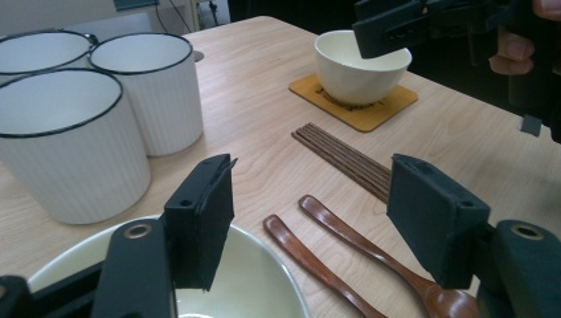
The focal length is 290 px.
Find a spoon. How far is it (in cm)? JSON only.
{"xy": [446, 302], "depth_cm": 19.4}
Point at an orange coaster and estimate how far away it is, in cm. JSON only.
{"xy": [365, 117], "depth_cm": 36.2}
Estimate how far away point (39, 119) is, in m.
0.220
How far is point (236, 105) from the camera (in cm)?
37.0
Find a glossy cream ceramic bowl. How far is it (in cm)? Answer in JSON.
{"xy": [359, 80], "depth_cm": 32.7}
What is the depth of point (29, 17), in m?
1.112
